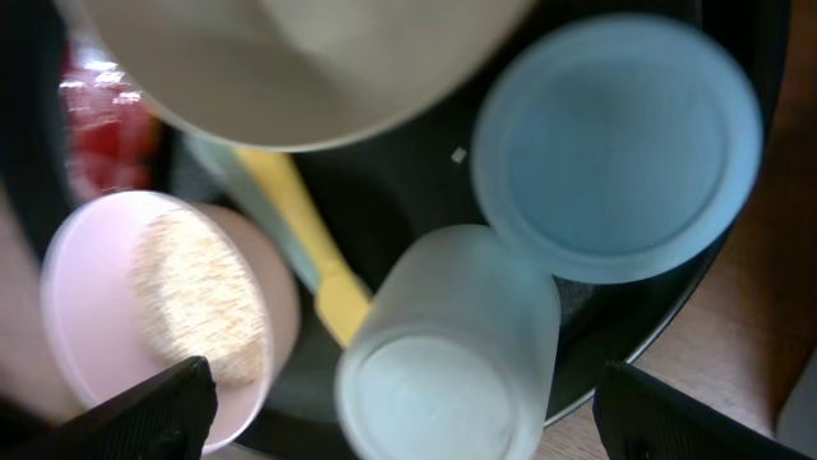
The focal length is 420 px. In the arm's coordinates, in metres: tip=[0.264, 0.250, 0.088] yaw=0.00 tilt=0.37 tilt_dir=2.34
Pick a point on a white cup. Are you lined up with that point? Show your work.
White cup: at (446, 345)
Where the gripper would land: (416, 356)
Gap right in the picture ≈ 0.007 m
Gap up in the picture ≈ 0.004 m
Picture right, in the arm's axes = (cos(yaw), sin(yaw)) = (cos(0.00), sin(0.00)) = (1.000, 0.000)
Picture up, in the arm's axes = (-sin(yaw), cos(yaw)) = (0.000, 1.000)
Move = gap right · picture right + gap up · picture up = 0.007 · (1.000, 0.000) + 0.004 · (0.000, 1.000) = (0.007, 0.004) m
New position = tip + move = (0.264, 0.250) + (0.007, 0.004) = (0.271, 0.254) m
Distance to move = √(0.007² + 0.004²) = 0.008 m
Lined up (within 0.02 m)? 0.008 < 0.02, so yes
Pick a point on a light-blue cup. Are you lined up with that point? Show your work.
Light-blue cup: at (618, 146)
Where the gripper would land: (416, 356)
Gap right in the picture ≈ 0.043 m
Gap up in the picture ≈ 0.053 m
Picture right, in the arm's axes = (cos(yaw), sin(yaw)) = (cos(0.00), sin(0.00)) = (1.000, 0.000)
Picture up, in the arm's axes = (-sin(yaw), cos(yaw)) = (0.000, 1.000)
Move = gap right · picture right + gap up · picture up = 0.043 · (1.000, 0.000) + 0.053 · (0.000, 1.000) = (0.043, 0.053) m
New position = tip + move = (0.264, 0.250) + (0.043, 0.053) = (0.307, 0.303) m
Distance to move = √(0.043² + 0.053²) = 0.068 m
Lined up (within 0.02 m)? 0.068 ≥ 0.02, so no
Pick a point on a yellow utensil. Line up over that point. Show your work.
Yellow utensil: at (307, 230)
Where the gripper would land: (416, 356)
Gap right in the picture ≈ -0.073 m
Gap up in the picture ≈ 0.017 m
Picture right, in the arm's axes = (cos(yaw), sin(yaw)) = (cos(0.00), sin(0.00)) = (1.000, 0.000)
Picture up, in the arm's axes = (-sin(yaw), cos(yaw)) = (0.000, 1.000)
Move = gap right · picture right + gap up · picture up = -0.073 · (1.000, 0.000) + 0.017 · (0.000, 1.000) = (-0.073, 0.017) m
New position = tip + move = (0.264, 0.250) + (-0.073, 0.017) = (0.191, 0.267) m
Distance to move = √((-0.073)² + 0.017²) = 0.075 m
Lined up before moving (within 0.02 m)? 0.075 ≥ 0.02, so no
